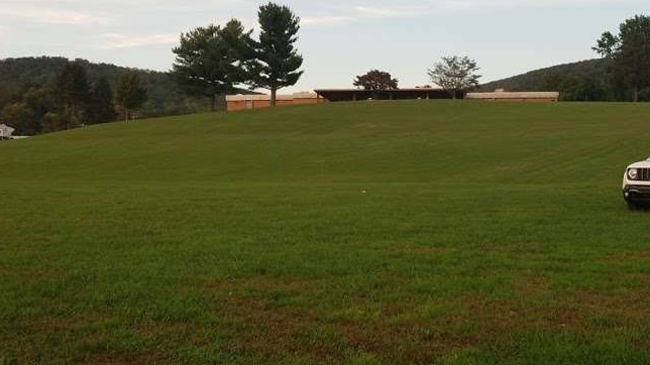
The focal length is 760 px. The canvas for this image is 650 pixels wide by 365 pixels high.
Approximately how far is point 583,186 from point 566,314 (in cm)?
1807

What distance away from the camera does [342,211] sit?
593 inches

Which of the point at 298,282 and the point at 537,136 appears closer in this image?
the point at 298,282

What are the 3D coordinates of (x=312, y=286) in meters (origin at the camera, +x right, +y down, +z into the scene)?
(-0.12, 1.05, 7.65)

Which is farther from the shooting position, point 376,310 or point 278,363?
point 376,310

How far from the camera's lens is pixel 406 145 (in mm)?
41945

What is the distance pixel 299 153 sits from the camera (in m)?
41.1

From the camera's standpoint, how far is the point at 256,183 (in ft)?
93.7

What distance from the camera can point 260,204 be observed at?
17.0 meters

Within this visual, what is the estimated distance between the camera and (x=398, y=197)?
18990 mm

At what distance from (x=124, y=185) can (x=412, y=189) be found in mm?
10877

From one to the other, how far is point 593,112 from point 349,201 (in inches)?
1764

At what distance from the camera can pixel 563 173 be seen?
96.5 feet

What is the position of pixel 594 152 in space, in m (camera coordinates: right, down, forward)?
(12.92, -1.42, 35.93)

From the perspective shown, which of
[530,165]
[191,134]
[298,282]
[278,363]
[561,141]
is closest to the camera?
[278,363]

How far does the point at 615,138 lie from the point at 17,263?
37266 millimetres

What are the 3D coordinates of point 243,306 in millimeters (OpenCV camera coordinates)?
(-725, 1106, 6841)

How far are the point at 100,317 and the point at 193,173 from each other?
28.9 m

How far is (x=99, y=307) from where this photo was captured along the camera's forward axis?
22.3ft

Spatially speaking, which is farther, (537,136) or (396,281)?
(537,136)

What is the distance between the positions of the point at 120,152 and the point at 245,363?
40.4 meters

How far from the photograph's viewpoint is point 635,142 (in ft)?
127

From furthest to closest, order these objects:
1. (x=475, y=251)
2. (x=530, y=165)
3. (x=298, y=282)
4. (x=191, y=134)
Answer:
(x=191, y=134) → (x=530, y=165) → (x=475, y=251) → (x=298, y=282)
